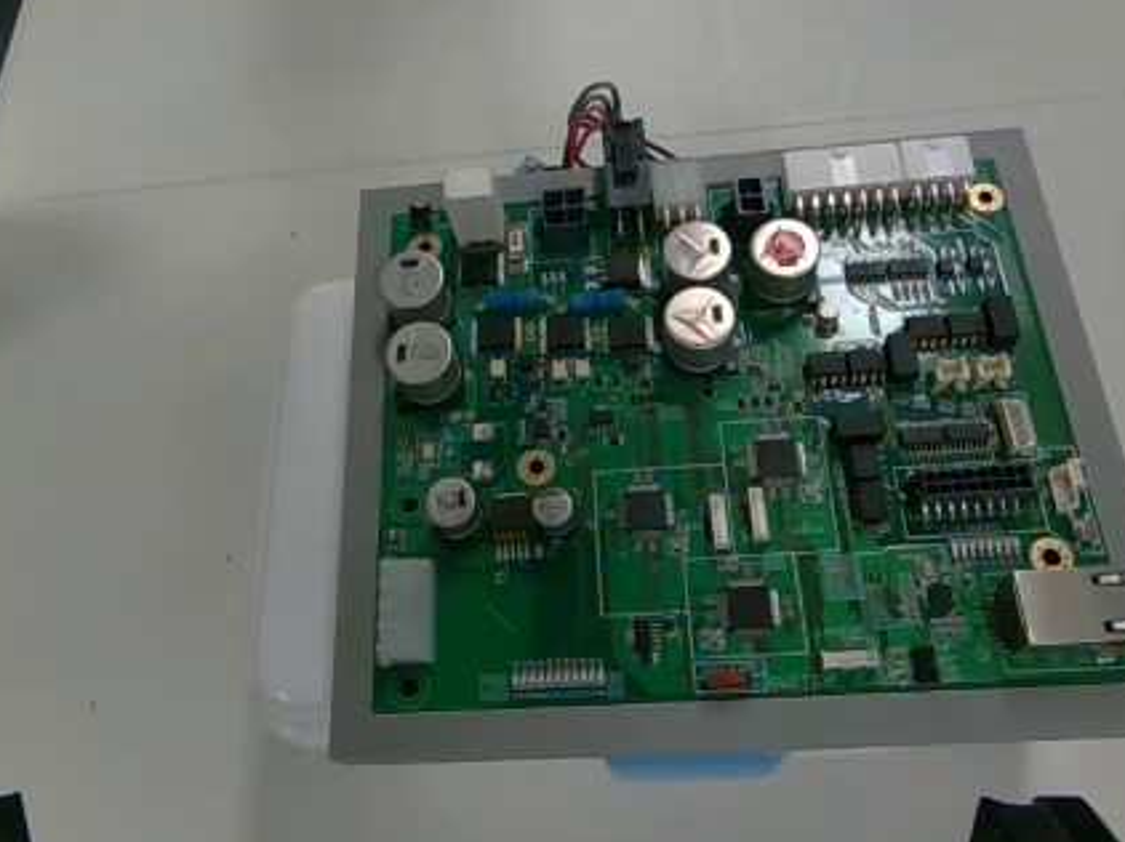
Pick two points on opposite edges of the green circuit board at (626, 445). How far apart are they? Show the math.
Real size: about 17.1 cm
Edge pixels: (381, 451), (1072, 435)
Size in pixels = sqrt((1072 - 381)^2 + (451 - 435)^2) = 691 px
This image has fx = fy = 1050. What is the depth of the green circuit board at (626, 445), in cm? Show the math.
Distance from the camera = focal length * real size / size in pixels = 1050 * 17.1 / 691 = 26.0 cm
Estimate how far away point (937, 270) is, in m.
0.277
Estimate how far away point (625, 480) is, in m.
0.263
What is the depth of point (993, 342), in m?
0.262
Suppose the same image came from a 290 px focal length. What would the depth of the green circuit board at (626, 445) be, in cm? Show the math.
Distance from the camera = focal length * real size / size in pixels = 290 * 17.1 / 691 = 7.2 cm
